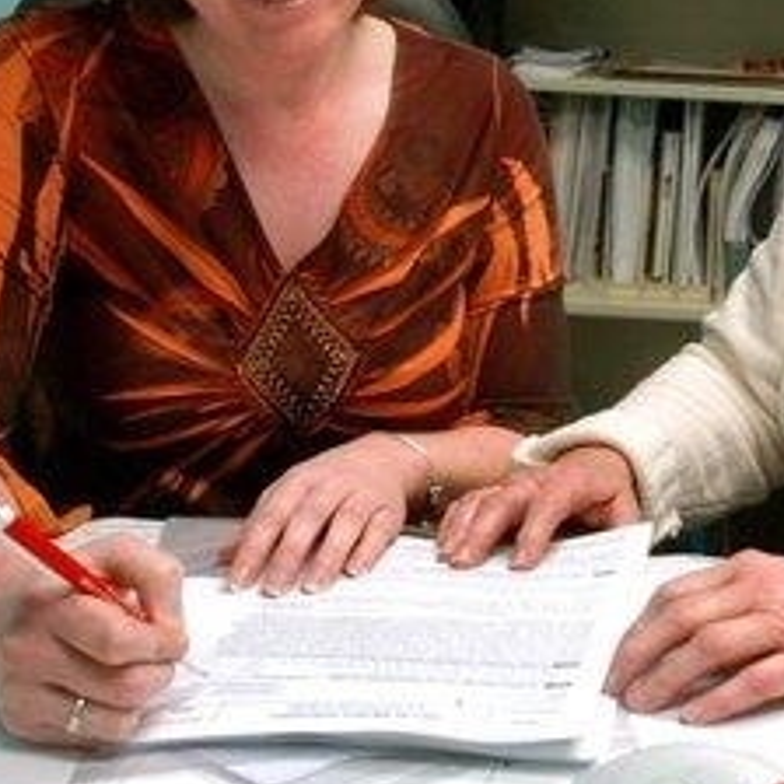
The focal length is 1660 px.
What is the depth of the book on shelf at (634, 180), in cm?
291.0
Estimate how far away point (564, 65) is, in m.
2.92
